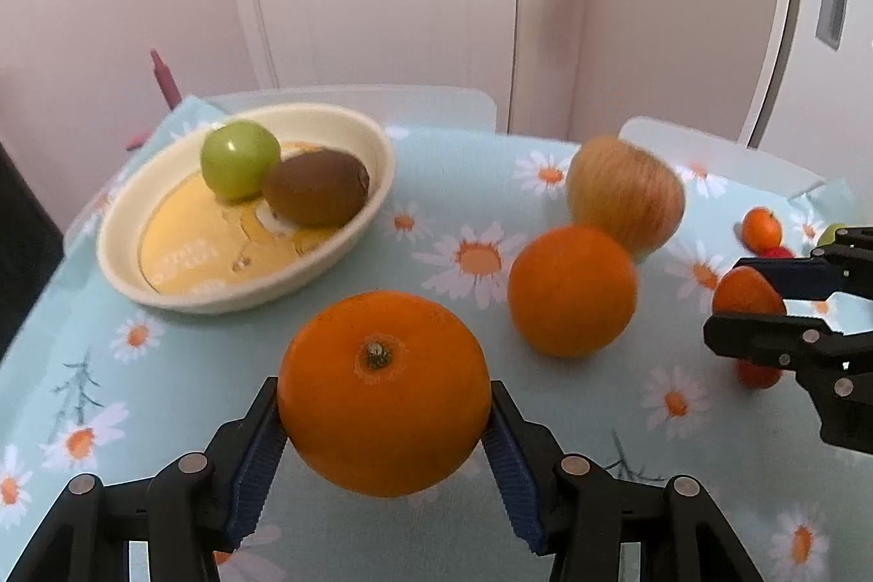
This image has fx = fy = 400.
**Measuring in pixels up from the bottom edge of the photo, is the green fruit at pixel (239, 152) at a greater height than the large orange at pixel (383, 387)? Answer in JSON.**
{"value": "yes"}

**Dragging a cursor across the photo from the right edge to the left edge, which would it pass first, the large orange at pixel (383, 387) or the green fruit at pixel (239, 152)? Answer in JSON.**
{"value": "the large orange"}

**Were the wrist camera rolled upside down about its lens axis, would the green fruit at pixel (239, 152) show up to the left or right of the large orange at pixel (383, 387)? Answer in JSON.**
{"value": "right"}

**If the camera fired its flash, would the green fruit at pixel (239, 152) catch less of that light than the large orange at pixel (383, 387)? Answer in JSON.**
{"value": "yes"}

